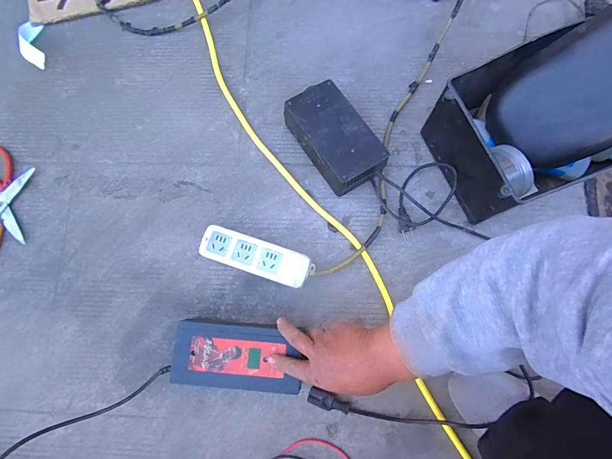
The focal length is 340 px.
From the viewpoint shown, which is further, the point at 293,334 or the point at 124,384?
the point at 124,384

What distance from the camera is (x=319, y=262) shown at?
0.53 metres

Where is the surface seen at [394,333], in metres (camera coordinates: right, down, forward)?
(0.087, 0.102, 0.329)

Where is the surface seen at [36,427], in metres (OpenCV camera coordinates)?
(-0.389, 0.286, 0.485)

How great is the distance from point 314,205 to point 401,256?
0.520 feet

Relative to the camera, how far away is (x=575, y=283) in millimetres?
183

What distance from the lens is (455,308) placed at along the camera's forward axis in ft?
0.91

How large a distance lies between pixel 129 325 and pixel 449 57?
702mm

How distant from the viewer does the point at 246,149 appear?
0.57 m

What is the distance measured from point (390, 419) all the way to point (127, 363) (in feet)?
1.29

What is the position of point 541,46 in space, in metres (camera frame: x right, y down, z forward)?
(0.312, -0.242, 0.444)

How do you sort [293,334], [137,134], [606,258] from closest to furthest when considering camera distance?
[606,258] → [293,334] → [137,134]

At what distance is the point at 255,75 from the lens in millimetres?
602

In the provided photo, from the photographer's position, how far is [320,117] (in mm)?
512

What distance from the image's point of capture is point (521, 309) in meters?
0.23

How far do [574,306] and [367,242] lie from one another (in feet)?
1.13

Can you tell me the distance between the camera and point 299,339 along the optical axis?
41.6 centimetres

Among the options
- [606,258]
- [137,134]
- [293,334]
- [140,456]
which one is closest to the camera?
[606,258]

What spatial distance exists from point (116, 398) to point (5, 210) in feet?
1.18

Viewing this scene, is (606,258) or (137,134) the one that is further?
(137,134)

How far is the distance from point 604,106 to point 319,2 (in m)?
0.50

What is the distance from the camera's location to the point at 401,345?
1.050 ft

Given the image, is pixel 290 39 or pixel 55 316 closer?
pixel 55 316
